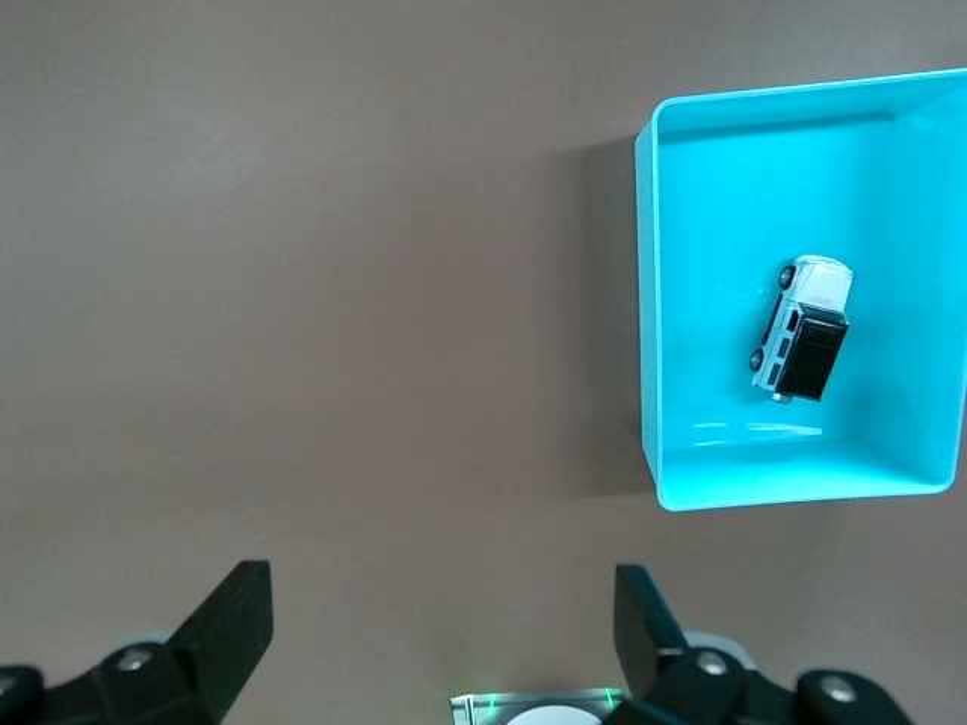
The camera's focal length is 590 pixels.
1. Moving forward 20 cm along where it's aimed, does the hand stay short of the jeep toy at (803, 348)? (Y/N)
Y
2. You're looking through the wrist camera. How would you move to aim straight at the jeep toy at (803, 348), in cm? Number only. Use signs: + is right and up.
[28.3, 3.5]
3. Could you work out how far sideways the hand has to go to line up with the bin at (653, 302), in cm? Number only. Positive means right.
14.5
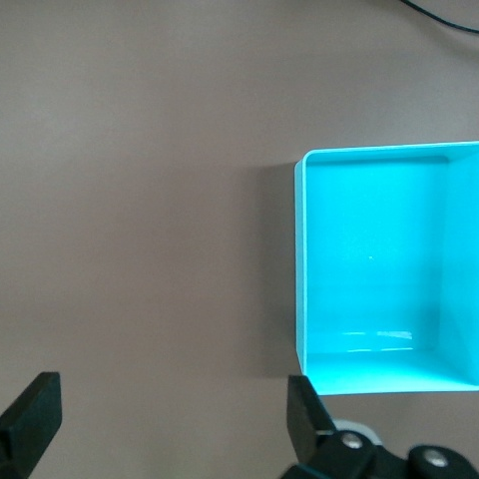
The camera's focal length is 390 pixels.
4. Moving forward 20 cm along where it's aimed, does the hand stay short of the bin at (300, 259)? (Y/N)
Y
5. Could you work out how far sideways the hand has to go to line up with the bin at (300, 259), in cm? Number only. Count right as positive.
15.0
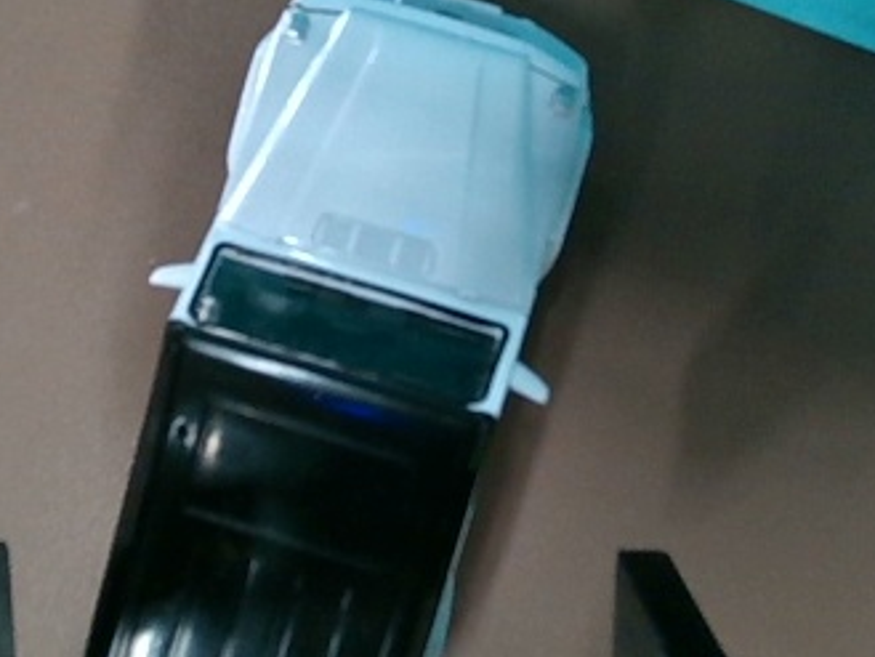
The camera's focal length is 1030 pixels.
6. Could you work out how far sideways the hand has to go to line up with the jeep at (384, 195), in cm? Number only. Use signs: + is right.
1.0
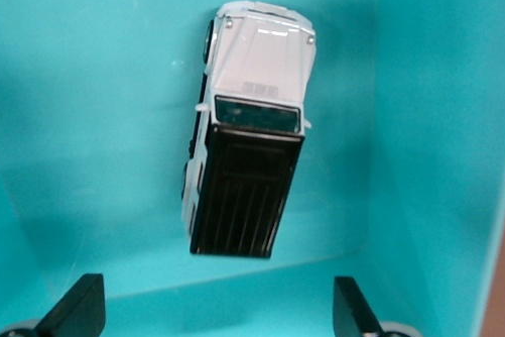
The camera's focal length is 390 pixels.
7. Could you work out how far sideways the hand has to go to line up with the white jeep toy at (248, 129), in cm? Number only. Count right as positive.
1.1
